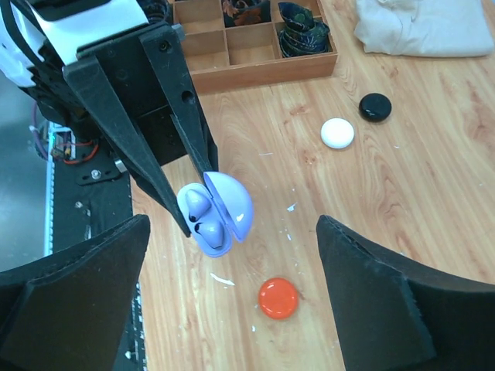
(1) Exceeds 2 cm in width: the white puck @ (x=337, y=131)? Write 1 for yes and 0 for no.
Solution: 1
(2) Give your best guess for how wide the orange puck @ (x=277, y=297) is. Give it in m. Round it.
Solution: The orange puck @ (x=277, y=297) measures 0.05 m across.
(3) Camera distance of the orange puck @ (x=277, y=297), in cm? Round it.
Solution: Seen from the camera, the orange puck @ (x=277, y=297) lies at a depth of 37 cm.
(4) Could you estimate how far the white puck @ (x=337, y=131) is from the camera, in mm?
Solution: The white puck @ (x=337, y=131) sits 452 mm from the camera.
